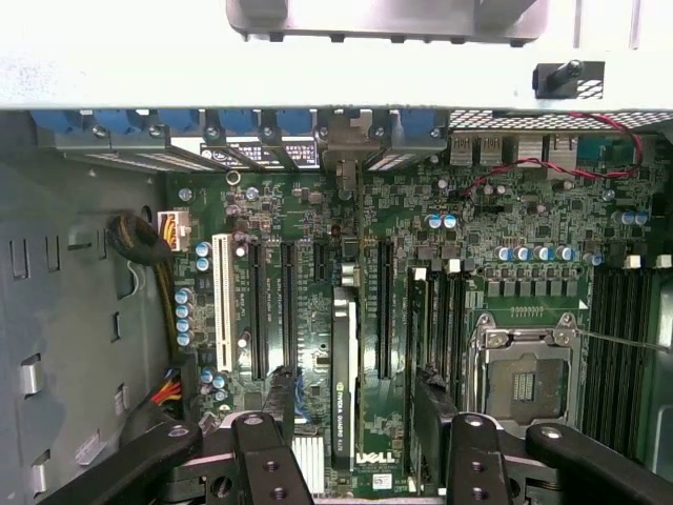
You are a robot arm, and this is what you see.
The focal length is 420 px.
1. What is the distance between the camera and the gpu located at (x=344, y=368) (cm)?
Around 20.1 centimetres.
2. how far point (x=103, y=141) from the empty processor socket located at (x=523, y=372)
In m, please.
roughly 0.273 metres
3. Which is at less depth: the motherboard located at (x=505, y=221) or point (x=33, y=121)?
Point (x=33, y=121) is closer.
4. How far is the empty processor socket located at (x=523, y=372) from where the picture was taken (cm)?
Roughly 27.6 centimetres from the viewpoint.
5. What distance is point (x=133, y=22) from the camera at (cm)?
It's 26.1 centimetres away.
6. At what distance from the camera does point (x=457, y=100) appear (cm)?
Approximately 11.0 centimetres.
